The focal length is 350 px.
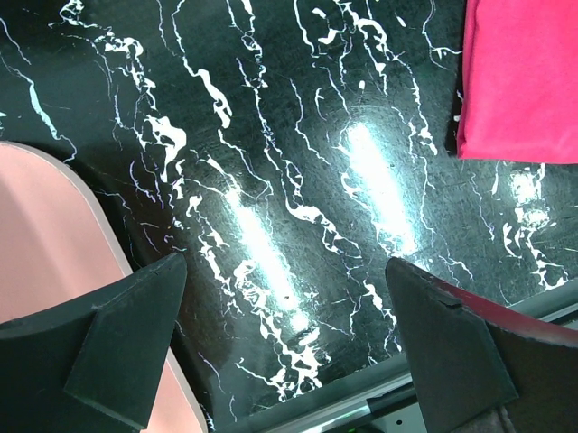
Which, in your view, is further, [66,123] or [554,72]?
[66,123]

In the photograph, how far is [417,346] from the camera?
11.7cm

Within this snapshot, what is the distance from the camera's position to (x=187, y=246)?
33.0cm

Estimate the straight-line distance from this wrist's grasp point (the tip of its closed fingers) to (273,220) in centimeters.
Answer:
17.9

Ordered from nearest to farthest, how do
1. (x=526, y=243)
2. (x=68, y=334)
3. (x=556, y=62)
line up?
1. (x=68, y=334)
2. (x=556, y=62)
3. (x=526, y=243)

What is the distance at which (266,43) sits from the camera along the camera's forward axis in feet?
0.965

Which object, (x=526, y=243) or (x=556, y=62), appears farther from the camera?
(x=526, y=243)

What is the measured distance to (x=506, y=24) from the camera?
0.280 m

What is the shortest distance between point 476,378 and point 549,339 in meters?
0.021

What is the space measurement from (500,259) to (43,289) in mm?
423

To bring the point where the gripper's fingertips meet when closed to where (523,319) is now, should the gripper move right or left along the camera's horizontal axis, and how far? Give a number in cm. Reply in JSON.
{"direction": "right", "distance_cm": 5.8}

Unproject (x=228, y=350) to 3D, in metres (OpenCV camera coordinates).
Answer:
(-0.063, 0.132, 0.355)

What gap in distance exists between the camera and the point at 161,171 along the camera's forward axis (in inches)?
12.40

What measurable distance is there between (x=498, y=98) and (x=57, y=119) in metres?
0.375

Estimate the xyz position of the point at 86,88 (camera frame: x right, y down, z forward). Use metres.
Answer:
(-0.175, -0.112, 0.299)

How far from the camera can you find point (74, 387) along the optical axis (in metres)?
0.073

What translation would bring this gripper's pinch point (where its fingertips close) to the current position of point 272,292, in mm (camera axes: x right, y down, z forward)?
(-16, 51, 193)

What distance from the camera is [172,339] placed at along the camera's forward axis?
351mm

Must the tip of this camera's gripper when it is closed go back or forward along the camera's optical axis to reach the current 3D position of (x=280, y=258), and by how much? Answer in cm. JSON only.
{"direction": "forward", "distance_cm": 18.5}

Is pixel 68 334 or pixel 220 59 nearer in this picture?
pixel 68 334

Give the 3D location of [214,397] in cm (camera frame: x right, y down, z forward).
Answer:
(-7.9, 18.6, 36.6)

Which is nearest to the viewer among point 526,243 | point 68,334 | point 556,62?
point 68,334

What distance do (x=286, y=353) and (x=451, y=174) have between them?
9.26 inches

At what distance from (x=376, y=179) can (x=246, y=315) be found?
0.591 feet

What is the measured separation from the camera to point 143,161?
0.313m

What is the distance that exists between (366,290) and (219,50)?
255 mm

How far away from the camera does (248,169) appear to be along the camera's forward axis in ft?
1.037
